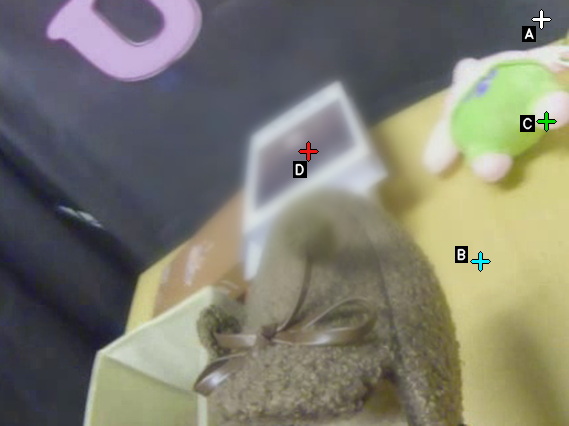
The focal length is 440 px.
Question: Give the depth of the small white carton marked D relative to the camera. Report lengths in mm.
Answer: 529

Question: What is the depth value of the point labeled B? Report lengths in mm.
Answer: 383

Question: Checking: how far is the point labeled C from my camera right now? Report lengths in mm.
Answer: 365

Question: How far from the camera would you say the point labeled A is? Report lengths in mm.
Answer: 671

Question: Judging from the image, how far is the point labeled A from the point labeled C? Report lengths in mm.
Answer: 505

